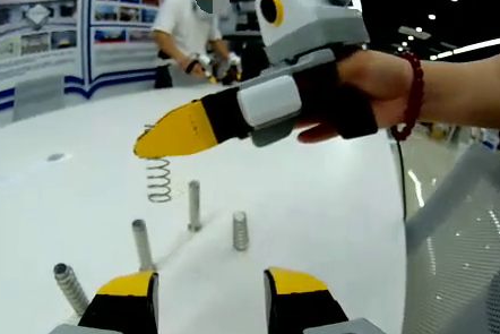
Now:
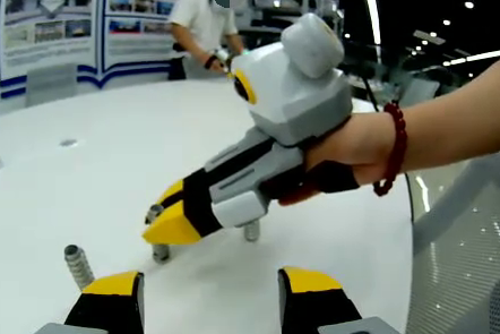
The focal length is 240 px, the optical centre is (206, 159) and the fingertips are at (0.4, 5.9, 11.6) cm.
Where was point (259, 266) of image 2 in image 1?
[249, 275]
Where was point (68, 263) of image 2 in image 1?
[58, 281]
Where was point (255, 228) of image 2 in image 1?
[245, 236]
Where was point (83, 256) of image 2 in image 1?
[72, 274]
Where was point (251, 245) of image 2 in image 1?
[241, 254]
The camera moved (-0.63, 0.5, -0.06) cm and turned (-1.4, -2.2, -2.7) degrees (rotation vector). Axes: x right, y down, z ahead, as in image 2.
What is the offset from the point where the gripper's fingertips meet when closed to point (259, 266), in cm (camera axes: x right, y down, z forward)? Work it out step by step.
In image 1: (249, 275)
Lens distortion: too large to triangulate
Depth by eye ≈ 20.4 cm
Right of the camera ≈ 5.0 cm
Down from the camera ≈ 10.0 cm
Offset = (right, down, depth) - fingertips = (5.0, 10.0, 20.4) - (0.4, 5.9, 11.6) = (4.6, 4.1, 8.8) cm
Between the fingers? no
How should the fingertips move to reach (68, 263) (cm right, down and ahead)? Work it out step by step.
In image 1: (58, 281)
Lens distortion: too large to triangulate
Depth by eye ≈ 13.3 cm
Right of the camera ≈ -9.4 cm
Down from the camera ≈ 7.1 cm
Offset = (right, down, depth) - fingertips = (-9.4, 7.1, 13.3) - (0.4, 5.9, 11.6) = (-9.8, 1.2, 1.7) cm
Between the fingers? no
